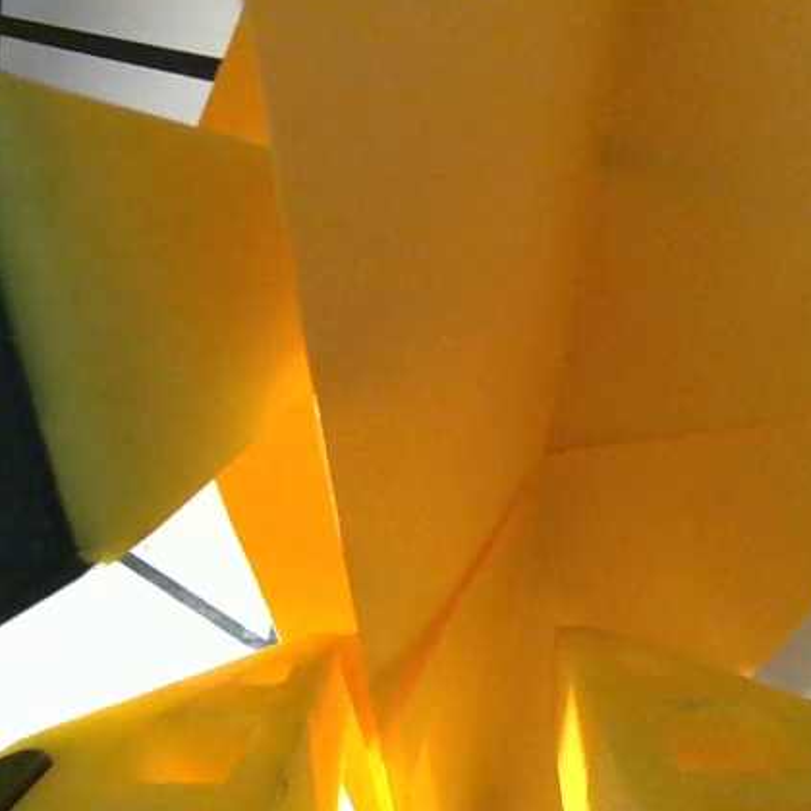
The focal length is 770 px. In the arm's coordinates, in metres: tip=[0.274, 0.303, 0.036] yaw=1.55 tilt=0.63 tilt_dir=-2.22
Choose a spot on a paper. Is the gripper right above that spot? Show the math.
Paper: at (586, 209)
Going straight down, the gripper lands at: (517, 613)
Error right in the image ≈ 0.011 m
Error up in the image ≈ 0.056 m
Image right, in the arm's axes = (cos(yaw), sin(yaw)) = (cos(1.55), sin(1.55)) = (0.021, 1.000)
Image up, in the arm's axes = (-sin(yaw), cos(yaw)) = (-1.000, 0.021)
Move = error right × image right + error up × image up = 0.011 × (0.021, 1.000) + 0.056 × (-1.000, 0.021) = (-0.056, 0.012) m
Target = tip + move = (0.274, 0.303) + (-0.056, 0.012) = (0.218, 0.315) m
Distance to move = √((-0.056)² + 0.012²) = 0.057 m
Lined up (within 0.02 m)? 0.057 ≥ 0.02, so no
